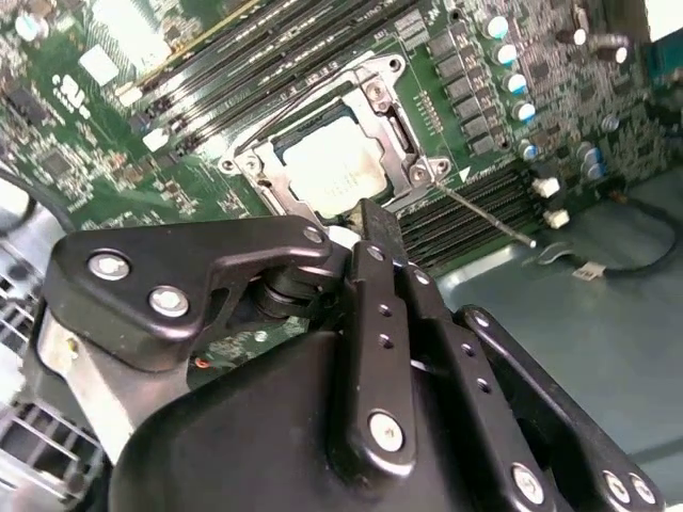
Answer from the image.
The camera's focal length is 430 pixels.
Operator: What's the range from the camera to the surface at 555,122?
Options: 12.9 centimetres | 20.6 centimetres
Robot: 20.6 centimetres
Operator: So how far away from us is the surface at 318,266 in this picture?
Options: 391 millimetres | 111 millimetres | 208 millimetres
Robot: 111 millimetres
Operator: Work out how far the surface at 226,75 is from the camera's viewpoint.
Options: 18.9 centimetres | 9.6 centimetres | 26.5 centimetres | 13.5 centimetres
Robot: 18.9 centimetres
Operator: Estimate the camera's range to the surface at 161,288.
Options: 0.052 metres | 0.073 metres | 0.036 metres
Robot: 0.073 metres
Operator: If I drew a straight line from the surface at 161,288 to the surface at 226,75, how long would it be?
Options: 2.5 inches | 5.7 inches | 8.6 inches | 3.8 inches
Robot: 5.7 inches
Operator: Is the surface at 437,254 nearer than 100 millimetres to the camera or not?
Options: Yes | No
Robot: No
